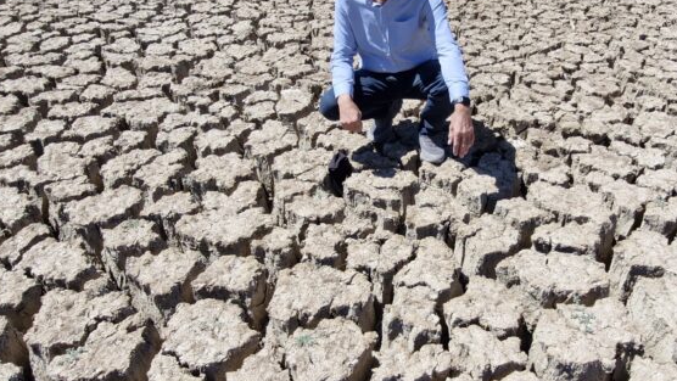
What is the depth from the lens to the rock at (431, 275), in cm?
200.2
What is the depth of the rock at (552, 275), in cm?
198.4
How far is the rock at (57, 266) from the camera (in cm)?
207.0
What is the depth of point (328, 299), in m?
1.911
